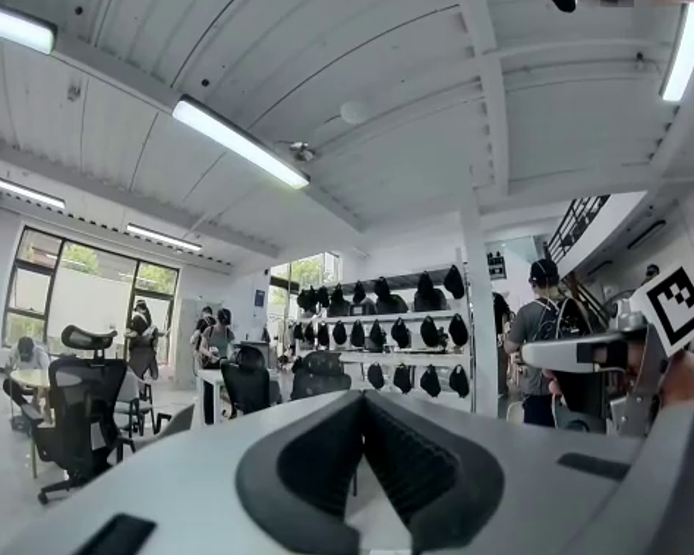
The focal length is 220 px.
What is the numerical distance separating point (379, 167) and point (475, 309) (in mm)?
1736

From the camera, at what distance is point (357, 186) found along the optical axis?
2410 mm

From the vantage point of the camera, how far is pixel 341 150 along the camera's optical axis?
190.2cm

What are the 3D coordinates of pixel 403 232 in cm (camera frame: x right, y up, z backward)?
(76.3, 62.2, -291.4)

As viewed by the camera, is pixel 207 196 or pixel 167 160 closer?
pixel 167 160

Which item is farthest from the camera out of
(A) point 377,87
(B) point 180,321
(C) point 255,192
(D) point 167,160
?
(B) point 180,321

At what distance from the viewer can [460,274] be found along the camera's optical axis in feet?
5.656

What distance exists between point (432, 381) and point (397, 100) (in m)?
2.220

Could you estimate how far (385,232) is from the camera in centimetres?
291.3

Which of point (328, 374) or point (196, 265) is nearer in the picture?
point (328, 374)

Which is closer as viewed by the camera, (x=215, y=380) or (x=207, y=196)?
(x=215, y=380)

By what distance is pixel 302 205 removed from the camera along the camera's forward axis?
279.4cm

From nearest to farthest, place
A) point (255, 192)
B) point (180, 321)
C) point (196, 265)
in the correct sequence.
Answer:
1. point (255, 192)
2. point (180, 321)
3. point (196, 265)

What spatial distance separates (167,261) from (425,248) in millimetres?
6711

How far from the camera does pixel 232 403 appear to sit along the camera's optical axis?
148.4cm

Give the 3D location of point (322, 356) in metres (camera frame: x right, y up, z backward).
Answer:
(-0.183, -0.588, -1.581)

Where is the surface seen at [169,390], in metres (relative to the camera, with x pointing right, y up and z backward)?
(-3.418, -2.116, -3.308)

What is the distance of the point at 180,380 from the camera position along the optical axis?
11.455 feet

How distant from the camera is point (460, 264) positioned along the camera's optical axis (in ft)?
5.864

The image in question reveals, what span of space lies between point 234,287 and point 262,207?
2.639 m

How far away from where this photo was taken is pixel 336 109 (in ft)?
4.857

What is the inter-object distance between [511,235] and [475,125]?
761.2cm

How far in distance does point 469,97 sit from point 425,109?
13.72 inches
